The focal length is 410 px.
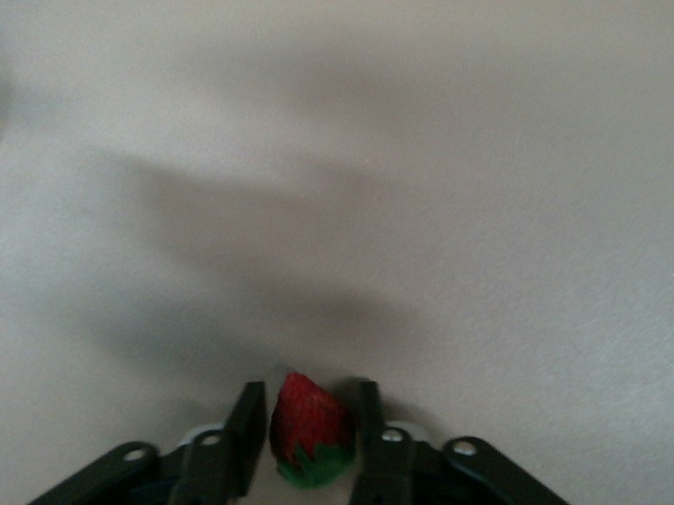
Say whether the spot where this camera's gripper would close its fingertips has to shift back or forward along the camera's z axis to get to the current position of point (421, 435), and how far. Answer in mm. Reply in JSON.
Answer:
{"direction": "back", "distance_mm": 25}

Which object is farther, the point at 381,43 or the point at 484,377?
the point at 381,43

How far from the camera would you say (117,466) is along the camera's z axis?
0.103 metres

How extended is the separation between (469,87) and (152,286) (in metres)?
0.165

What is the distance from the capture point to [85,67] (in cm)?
22.3

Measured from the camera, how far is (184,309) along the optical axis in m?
0.178

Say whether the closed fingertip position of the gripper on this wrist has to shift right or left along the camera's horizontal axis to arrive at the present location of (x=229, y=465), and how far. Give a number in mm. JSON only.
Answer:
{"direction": "left", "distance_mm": 17}

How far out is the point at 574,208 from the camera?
0.155 meters

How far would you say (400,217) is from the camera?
0.552 feet

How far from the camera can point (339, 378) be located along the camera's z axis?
15.9 cm

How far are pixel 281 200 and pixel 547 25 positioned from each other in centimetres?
13.6

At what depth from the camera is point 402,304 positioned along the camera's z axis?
0.526 ft

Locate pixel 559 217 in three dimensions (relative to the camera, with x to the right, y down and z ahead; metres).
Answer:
(0.085, -0.014, 0.156)

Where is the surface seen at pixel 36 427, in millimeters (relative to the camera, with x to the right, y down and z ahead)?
(-134, 77, 178)

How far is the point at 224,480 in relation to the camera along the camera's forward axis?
9.1 centimetres

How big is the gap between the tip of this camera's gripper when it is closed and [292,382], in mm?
28

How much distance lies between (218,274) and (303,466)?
8.7cm

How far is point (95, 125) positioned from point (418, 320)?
0.629 feet

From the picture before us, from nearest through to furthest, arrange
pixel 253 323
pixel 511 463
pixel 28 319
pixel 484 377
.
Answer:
pixel 511 463, pixel 484 377, pixel 253 323, pixel 28 319

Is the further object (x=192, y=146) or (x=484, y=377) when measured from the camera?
(x=192, y=146)

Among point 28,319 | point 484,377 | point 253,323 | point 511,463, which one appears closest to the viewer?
point 511,463

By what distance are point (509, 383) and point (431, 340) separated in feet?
0.102

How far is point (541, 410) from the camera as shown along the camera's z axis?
14.3 centimetres

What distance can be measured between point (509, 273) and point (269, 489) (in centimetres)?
12.3

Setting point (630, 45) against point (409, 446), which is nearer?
point (409, 446)

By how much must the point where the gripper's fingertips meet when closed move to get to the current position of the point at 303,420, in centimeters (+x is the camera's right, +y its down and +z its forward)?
(-0.1, -0.6, -3.2)

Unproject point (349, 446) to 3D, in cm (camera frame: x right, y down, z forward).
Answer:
(0.3, 6.4, 13.5)
